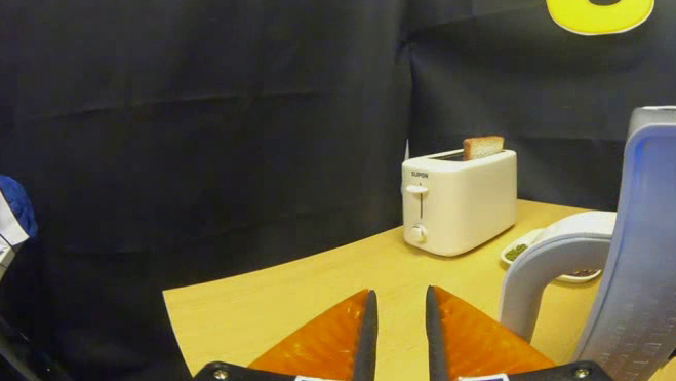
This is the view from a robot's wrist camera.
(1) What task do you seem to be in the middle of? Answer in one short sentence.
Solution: I seem to be making toast or getting ready to take the bread out of the toaster.
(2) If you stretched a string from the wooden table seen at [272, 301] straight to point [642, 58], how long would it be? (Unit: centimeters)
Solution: The actual distance between the wooden table seen at [272, 301] and point [642, 58] is close to 82.5cm.
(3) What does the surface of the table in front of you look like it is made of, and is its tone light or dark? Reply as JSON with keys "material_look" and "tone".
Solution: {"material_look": "wood", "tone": "light"}
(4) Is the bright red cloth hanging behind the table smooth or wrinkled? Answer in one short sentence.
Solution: The cloth behind the table is black, not red, and it has some creases.
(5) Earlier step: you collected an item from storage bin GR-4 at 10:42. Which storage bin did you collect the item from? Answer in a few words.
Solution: Bin GR-4
